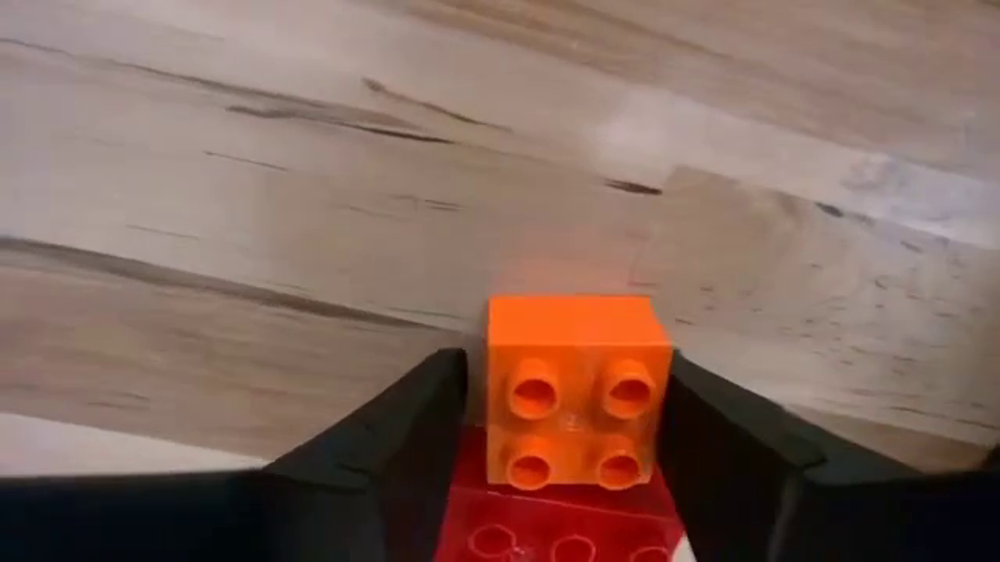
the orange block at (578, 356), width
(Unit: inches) 1.2 inches
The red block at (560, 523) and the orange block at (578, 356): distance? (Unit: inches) 1.6 inches
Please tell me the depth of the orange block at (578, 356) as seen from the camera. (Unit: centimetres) 8.7 centimetres
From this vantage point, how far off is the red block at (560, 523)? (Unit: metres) 0.104 metres
